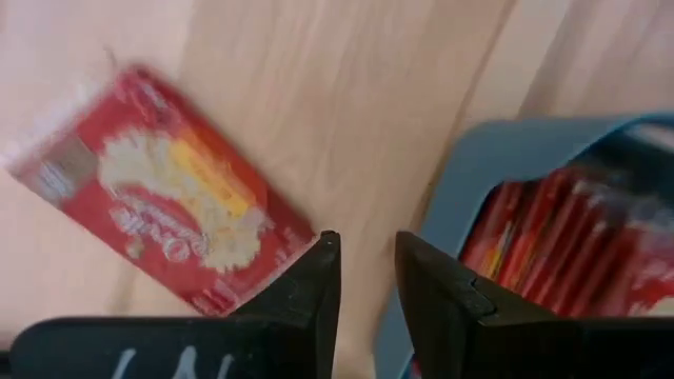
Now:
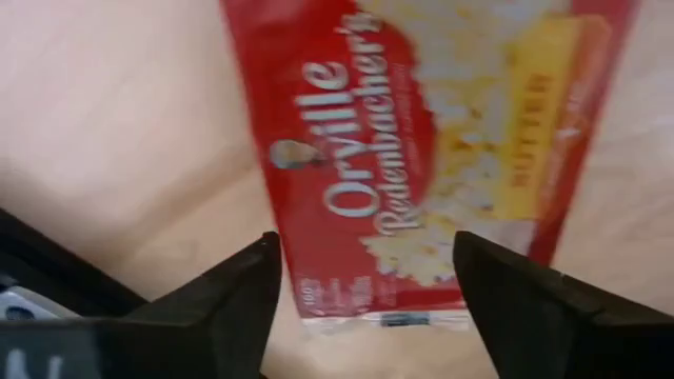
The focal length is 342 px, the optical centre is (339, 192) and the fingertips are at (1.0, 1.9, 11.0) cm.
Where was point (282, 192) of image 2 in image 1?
[149, 266]
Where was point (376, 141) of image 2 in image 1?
[157, 219]
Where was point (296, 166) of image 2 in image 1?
[142, 252]
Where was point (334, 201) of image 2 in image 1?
[171, 255]
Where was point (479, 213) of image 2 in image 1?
[228, 218]
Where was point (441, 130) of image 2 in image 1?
[178, 199]
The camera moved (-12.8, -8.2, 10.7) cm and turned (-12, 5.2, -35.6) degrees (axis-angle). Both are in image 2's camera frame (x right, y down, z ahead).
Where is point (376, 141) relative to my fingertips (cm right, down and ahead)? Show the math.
Same point in image 1: (157, 219)
Lens distortion: small
Corrected for the turn = (157, 219) rotated by (12, -5.2, 35.6) degrees = (151, 19)
Parallax in x = 151 - 376 = -225 px
Pixels from centre = 151 - 339 = -188 px
Depth = (focal length * move right - pixels from centre * move ahead) / parallax = (342 * (-12.8) - (-188) * 10.7) / (-225) = (-4377.6 - (-2011.6)) / (-225) = -2366 / (-225) = 10.5 cm
Right of the camera = (x - centre x) * depth / focal length = (376 - 339) * 10.5 / 342 = 1.1 cm
Down from the camera = (y - centre y) * depth / focal length = (141 - 192) * 10.5 / 342 = -1.6 cm
From the fingertips = (right, down, depth) - fingertips = (1.1, -1.6, 10.5) - (1.0, 1.9, 11.0) = (0.1, -3.5, -0.5) cm
Would closing now pinch that exact spot? no
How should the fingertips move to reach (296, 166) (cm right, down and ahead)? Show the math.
Same point in image 1: (142, 252)
Lens distortion: small
Corrected for the turn = (142, 252) rotated by (12, -5.2, 35.6) degrees = (119, 40)
Parallax in x = 119 - 296 = -177 px
Pixels from centre = 119 - 339 = -220 px
Depth = (focal length * move right - pixels from centre * move ahead) / parallax = (342 * (-12.8) - (-220) * 10.7) / (-177) = (-4377.6 - (-2354)) / (-177) = -2023.6 / (-177) = 11.4 cm
Right of the camera = (x - centre x) * depth / focal length = (296 - 339) * 11.4 / 342 = -1.4 cm
Down from the camera = (y - centre y) * depth / focal length = (166 - 192) * 11.4 / 342 = -0.9 cm
From the fingertips = (right, down, depth) - fingertips = (-1.4, -0.9, 11.4) - (1.0, 1.9, 11.0) = (-2.4, -2.8, 0.4) cm
Would closing now pinch that exact spot? no
